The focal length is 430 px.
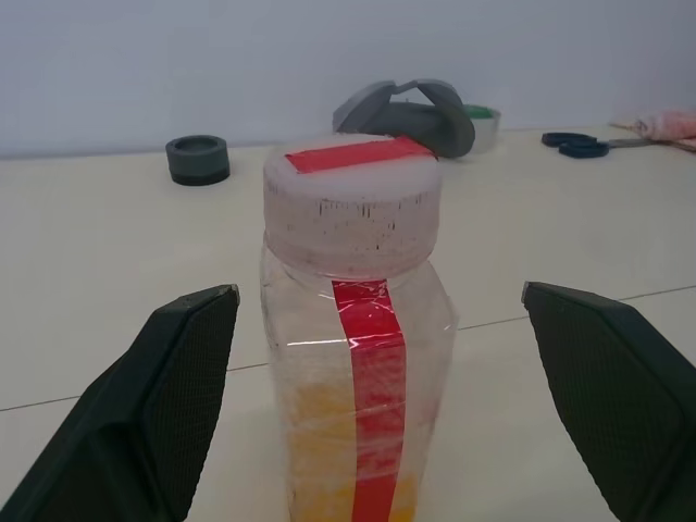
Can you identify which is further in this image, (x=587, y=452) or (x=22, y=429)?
(x=22, y=429)

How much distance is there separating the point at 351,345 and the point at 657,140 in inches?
28.82

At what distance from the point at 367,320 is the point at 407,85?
1.482 feet

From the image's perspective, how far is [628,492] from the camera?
66mm

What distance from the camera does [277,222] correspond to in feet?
0.26

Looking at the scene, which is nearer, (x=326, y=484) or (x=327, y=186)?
(x=327, y=186)

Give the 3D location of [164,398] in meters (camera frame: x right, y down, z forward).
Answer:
(-0.027, 0.020, 0.063)

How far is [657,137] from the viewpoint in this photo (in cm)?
60.1

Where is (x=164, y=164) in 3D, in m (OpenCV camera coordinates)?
(-0.208, -0.113, 0.488)

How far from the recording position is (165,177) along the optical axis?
1.520 feet

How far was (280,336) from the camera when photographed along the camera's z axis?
0.08 metres

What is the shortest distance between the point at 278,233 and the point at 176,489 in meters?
0.05

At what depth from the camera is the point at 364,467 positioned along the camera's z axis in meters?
0.10

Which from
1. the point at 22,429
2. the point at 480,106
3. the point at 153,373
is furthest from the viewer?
the point at 480,106

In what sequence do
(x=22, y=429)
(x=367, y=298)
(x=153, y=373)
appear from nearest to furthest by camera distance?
1. (x=153, y=373)
2. (x=367, y=298)
3. (x=22, y=429)

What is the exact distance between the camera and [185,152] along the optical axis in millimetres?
432

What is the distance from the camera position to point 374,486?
0.11m

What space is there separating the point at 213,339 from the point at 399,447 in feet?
0.17

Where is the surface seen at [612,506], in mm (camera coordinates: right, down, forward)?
(45, 41, 70)

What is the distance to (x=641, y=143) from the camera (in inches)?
24.06

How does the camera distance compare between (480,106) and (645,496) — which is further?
(480,106)

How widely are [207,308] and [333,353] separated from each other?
0.03 metres
